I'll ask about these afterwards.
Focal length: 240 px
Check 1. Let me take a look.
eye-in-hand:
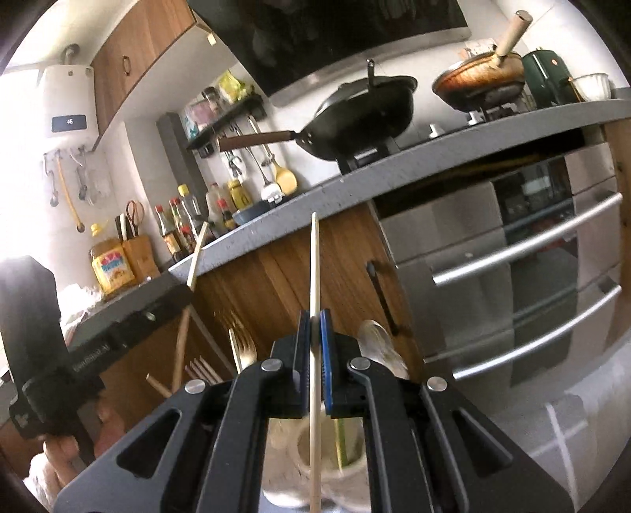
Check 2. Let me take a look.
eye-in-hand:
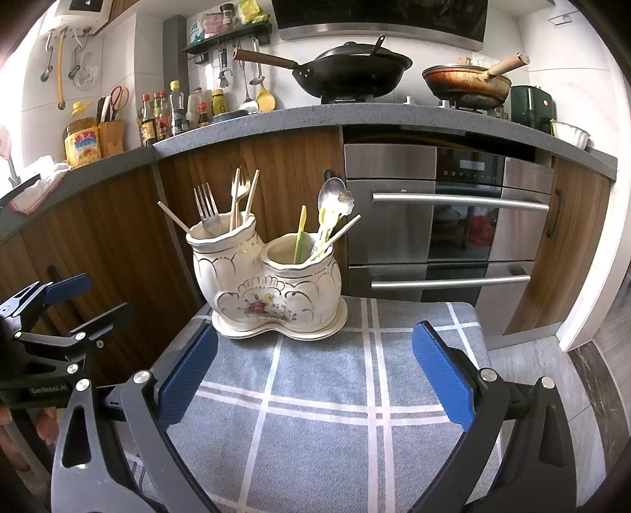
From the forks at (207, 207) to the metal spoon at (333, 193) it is 6.2 inches.
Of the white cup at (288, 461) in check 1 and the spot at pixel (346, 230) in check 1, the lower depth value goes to the white cup at (288, 461) in check 1.
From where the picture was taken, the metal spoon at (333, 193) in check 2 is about 11.0 inches away.
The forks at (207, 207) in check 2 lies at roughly 11.1 inches from the camera.
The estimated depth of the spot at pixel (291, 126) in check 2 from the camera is 16.6 inches.
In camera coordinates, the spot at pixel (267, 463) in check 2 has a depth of 6.5 inches.
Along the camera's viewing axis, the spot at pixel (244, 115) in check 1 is 33.9 inches out.
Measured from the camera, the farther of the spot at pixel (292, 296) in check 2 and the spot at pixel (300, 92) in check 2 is the spot at pixel (300, 92) in check 2.
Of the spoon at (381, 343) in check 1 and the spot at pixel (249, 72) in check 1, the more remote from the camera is the spot at pixel (249, 72) in check 1.
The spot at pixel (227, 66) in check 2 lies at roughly 29.9 inches from the camera.
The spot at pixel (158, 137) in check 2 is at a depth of 27.8 inches.
